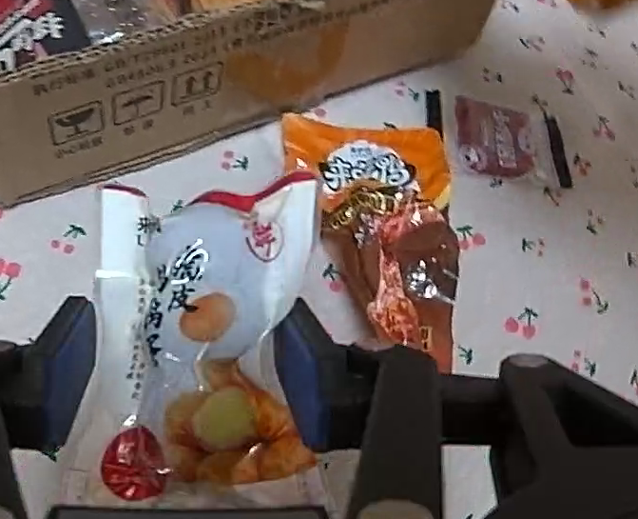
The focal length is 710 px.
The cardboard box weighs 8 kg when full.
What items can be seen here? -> Food packets, cardboard box, patterned cloth, black gripper
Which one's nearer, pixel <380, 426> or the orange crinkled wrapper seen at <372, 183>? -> pixel <380, 426>
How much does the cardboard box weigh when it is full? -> The cardboard box weighs 8 kg when full.
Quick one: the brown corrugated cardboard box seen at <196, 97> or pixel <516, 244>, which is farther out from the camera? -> pixel <516, 244>
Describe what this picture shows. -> A black gripper is positioned around a packaged food item on a cloth, with other packets and an open cardboard box nearby.
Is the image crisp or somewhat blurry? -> Somewhat blurry
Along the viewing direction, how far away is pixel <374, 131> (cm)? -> 32.0 centimeters
